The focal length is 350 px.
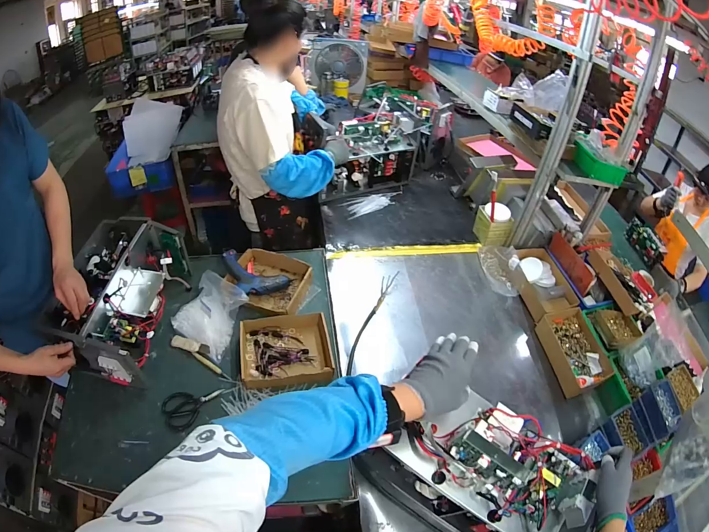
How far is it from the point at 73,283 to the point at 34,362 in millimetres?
208

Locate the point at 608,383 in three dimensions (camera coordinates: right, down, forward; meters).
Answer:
(0.754, 0.340, 0.790)

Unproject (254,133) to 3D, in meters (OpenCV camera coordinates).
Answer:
(-0.268, -0.364, 0.883)

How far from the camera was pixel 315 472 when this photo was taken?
0.652 metres

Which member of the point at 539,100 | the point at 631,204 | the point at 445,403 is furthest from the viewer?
the point at 631,204

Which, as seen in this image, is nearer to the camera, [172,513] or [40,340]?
[172,513]

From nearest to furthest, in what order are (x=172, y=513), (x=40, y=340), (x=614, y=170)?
(x=172, y=513)
(x=40, y=340)
(x=614, y=170)

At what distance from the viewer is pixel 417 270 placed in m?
1.095

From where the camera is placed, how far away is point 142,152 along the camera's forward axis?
1717 millimetres

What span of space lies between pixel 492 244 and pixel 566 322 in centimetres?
37.8

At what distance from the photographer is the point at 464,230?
1278mm

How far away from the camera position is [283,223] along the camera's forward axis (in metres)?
1.192

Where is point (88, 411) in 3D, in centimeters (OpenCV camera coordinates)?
(-63.4, 35.4, 61.0)

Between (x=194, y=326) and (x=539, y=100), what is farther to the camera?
(x=539, y=100)

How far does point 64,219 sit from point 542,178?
4.253 feet

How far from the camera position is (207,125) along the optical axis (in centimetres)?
186.2

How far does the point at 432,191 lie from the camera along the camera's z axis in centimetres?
142.8

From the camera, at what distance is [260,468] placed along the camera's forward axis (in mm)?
262

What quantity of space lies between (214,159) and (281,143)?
1.139m

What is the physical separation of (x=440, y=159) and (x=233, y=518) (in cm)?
156.0

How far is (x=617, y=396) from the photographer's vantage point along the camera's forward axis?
766mm

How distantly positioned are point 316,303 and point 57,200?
73.6 centimetres

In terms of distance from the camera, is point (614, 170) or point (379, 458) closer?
point (379, 458)
